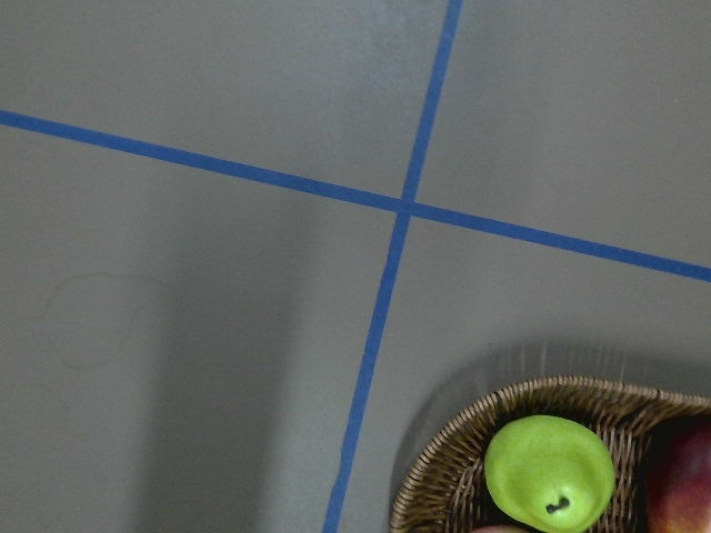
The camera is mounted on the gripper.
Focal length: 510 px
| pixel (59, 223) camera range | 0.359 metres |
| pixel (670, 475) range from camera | 0.323 metres |
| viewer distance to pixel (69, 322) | 0.357 metres |
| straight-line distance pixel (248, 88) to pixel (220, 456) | 0.261 metres |
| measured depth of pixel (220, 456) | 0.358 metres |
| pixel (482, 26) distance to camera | 0.370 metres |
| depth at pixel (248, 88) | 0.365 metres |
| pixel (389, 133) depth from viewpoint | 0.367 metres |
